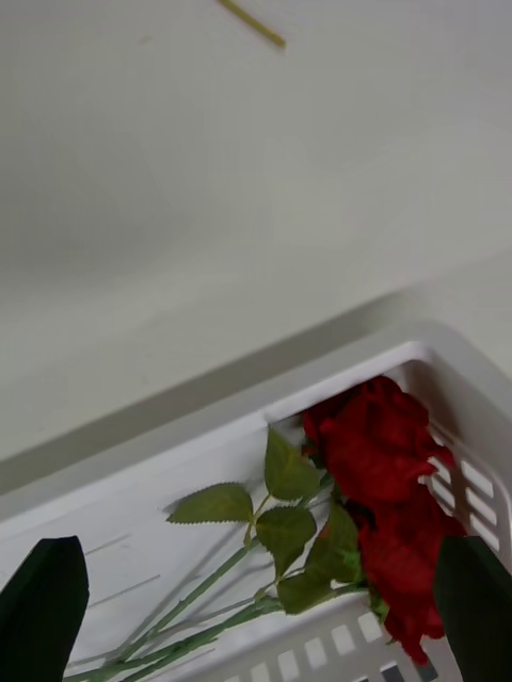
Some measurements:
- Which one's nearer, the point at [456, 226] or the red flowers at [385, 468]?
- The red flowers at [385, 468]
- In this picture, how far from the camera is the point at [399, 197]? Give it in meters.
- 0.240 m
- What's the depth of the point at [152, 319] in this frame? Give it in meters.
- 0.237 m
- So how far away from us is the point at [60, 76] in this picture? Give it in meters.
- 0.184 m
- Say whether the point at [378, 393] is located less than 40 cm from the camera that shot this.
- Yes
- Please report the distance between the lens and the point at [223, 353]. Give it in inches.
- 10.0 in
